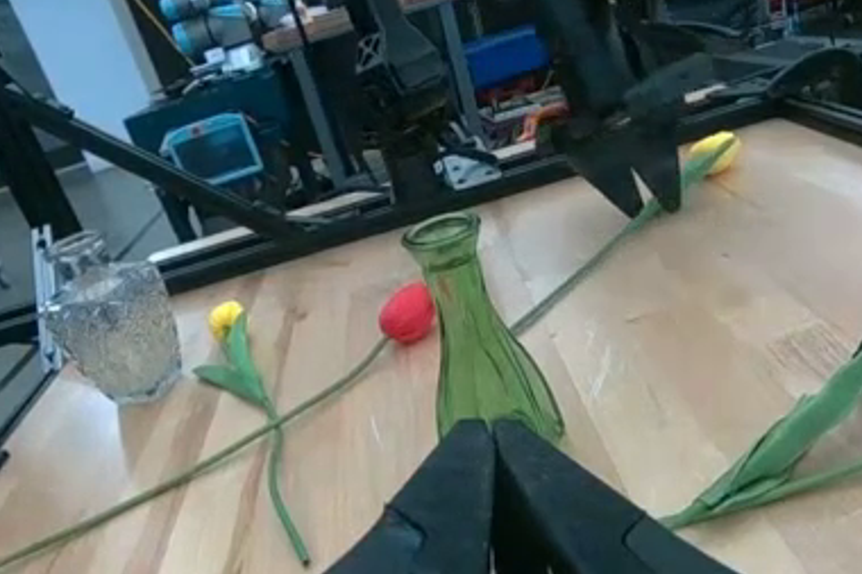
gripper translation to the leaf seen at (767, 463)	Right: 13.1 centimetres; down: 10.7 centimetres; forward: 16.7 centimetres.
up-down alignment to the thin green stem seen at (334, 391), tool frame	Down: 16.0 centimetres.
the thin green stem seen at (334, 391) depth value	48.6 centimetres.
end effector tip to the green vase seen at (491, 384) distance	23.5 centimetres.
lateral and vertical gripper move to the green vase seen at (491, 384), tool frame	Right: 1.9 centimetres; down: 9.4 centimetres.
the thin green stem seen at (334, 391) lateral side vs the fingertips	Left.
